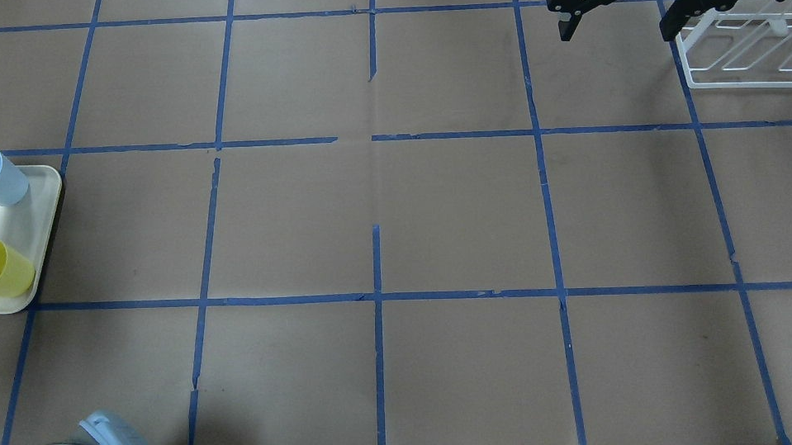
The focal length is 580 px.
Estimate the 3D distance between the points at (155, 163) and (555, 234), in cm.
60.1
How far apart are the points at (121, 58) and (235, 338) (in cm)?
51.3
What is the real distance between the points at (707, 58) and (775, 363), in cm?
45.2
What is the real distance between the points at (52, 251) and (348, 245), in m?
0.428
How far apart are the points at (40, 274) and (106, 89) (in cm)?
30.6
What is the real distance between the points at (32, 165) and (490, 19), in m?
0.763
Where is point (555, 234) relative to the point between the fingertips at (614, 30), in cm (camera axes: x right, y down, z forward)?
4.2, 22.7, 28.4
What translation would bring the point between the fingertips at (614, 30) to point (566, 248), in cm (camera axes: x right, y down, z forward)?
5.4, 24.5, 27.6
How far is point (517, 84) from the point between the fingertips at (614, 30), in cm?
38.2
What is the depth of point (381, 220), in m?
0.828
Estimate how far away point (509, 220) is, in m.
0.816
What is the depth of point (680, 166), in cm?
83.6
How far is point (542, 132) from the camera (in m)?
0.871
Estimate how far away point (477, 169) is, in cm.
85.6
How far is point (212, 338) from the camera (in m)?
0.773
